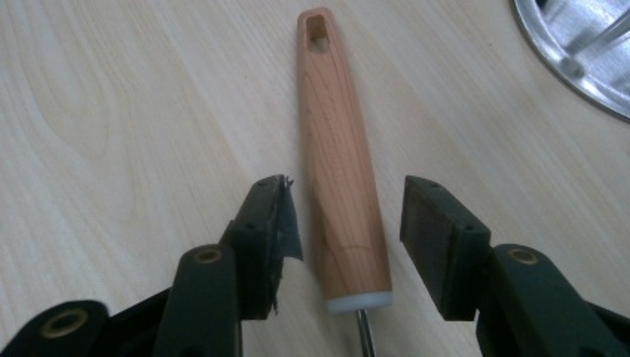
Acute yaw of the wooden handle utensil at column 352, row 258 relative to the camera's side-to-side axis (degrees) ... 84°
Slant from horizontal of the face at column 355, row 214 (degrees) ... 8°
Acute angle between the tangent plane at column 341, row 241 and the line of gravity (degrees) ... 74°
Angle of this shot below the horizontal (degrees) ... 74°
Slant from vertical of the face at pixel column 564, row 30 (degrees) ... 88°
